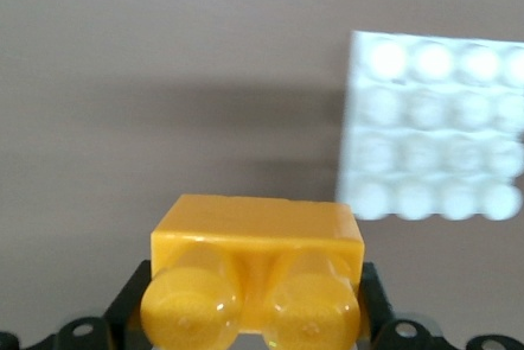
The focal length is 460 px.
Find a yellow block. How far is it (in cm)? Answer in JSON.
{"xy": [268, 266], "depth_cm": 13.4}
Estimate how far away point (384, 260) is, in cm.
35.0
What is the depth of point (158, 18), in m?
0.289
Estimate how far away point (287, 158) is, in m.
0.322
